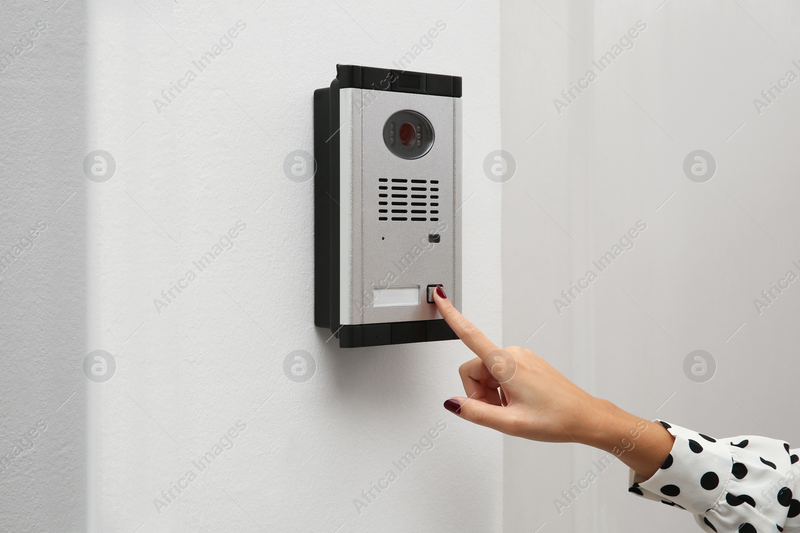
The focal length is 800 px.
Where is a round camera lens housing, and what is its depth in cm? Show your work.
Location: (408, 134)
Edges: (386, 122), (432, 146)
Span in pixels = √((432 - 386)² + (146 - 122)²) = 52 px
True span ≈ 3.8 cm
Depth = focal length × true span / span in pixels = 800 × 3.8 / 52 = 58.5 cm
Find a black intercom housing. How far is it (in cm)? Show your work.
Location: (376, 182)
Edges: (383, 343), (390, 70)
Span in pixels = √((390 - 383)² + (343 - 70)²) = 273 px
True span ≈ 20.1 cm
Depth = focal length × true span / span in pixels = 800 × 20.1 / 273 = 58.9 cm
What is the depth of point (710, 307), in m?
0.803
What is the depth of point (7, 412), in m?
0.514
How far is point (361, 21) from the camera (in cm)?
62.6
